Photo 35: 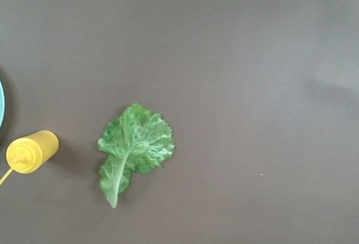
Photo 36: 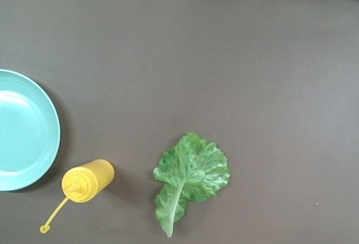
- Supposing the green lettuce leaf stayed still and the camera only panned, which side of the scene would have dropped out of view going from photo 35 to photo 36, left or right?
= right
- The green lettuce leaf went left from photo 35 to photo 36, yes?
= no
